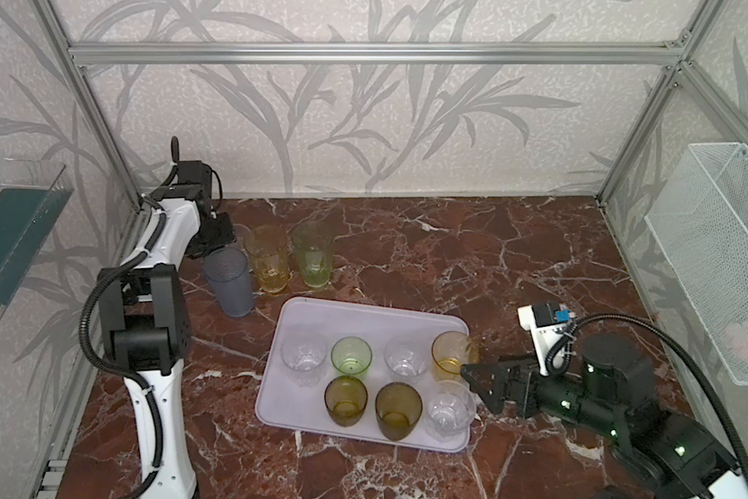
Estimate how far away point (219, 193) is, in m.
0.933
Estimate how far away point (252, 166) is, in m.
1.218
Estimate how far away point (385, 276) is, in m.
1.095
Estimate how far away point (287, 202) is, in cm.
124.0
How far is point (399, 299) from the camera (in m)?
1.056
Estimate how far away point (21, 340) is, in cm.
86.2
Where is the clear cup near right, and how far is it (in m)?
(406, 359), 0.955 m
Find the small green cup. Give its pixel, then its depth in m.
(350, 355), 0.930 m
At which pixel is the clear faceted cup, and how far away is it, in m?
(304, 355), 0.952 m
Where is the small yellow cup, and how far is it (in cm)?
(447, 357), 92.9 cm
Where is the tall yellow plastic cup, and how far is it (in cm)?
(273, 261), 100.3 cm
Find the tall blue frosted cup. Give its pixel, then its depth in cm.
(231, 278), 91.5 cm
